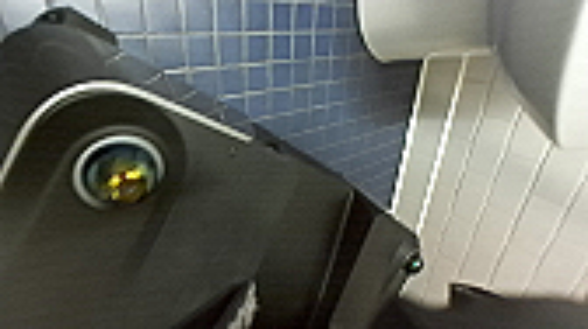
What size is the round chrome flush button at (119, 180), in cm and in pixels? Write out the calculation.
Actual size ≈ 4.4 cm
Opposite edges: (119, 138), (119, 204)
Size in pixels = 204 − 138 = 66 px
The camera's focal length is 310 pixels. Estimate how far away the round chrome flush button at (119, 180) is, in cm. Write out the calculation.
Distance from the camera = focal length × actual size ÷ size in pixels = 310 × 4.4 ÷ 66 = 20.7 cm
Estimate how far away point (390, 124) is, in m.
0.87
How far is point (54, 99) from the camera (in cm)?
18.5
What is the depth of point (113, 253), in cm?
22.6
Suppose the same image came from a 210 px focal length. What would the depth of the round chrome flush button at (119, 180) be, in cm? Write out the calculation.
Distance from the camera = focal length × actual size ÷ size in pixels = 210 × 4.4 ÷ 66 = 14.0 cm
